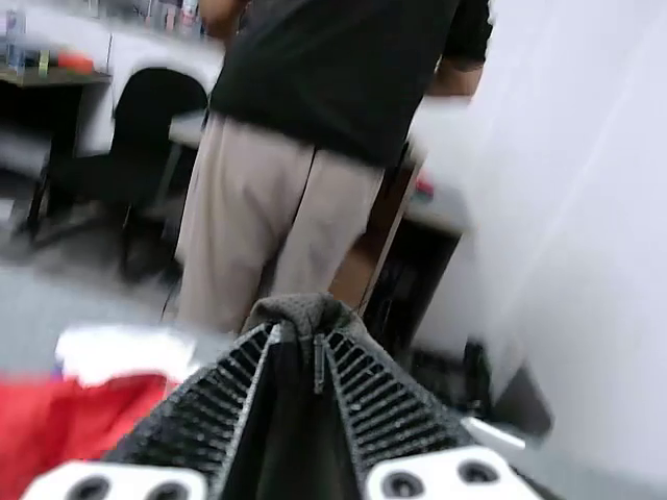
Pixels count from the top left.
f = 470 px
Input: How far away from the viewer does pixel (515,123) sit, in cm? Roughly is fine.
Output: 125 cm
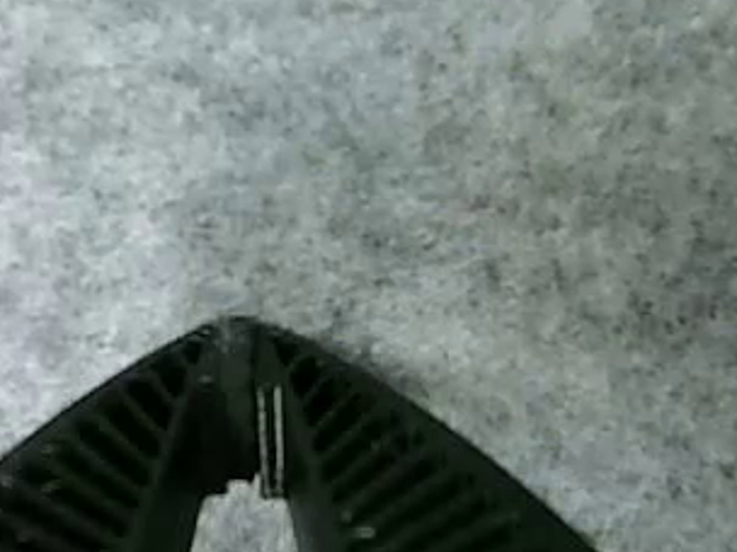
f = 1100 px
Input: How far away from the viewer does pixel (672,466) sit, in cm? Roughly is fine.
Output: 12 cm
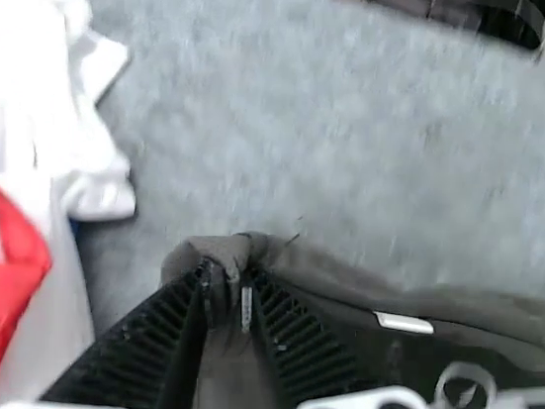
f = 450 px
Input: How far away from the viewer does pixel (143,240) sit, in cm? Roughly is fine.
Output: 21 cm
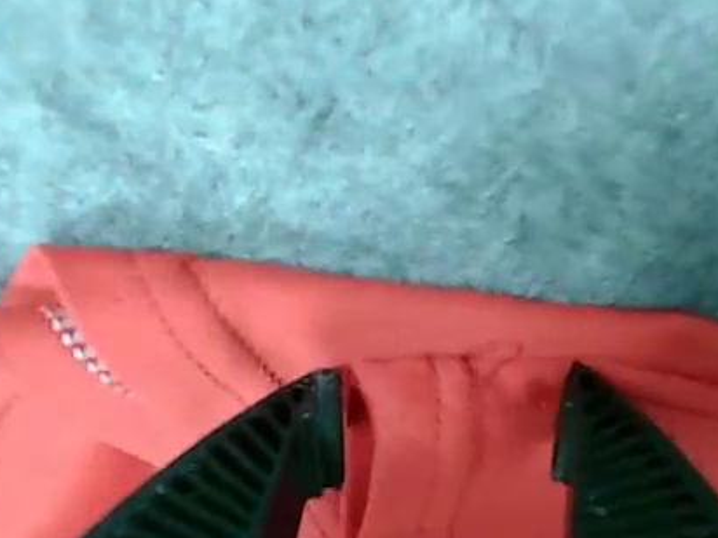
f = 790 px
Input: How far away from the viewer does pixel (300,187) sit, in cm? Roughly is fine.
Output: 11 cm
